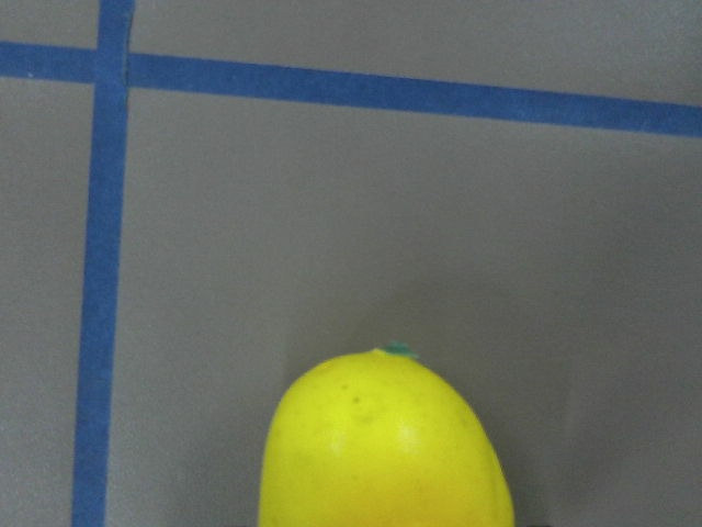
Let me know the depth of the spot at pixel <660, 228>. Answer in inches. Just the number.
6.3
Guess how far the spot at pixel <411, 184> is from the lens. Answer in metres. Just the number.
0.154
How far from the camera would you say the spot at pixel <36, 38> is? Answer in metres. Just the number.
0.147
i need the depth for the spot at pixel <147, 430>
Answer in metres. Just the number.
0.154
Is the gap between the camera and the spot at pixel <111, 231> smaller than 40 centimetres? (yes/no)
yes
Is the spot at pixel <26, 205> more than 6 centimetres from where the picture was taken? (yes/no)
yes
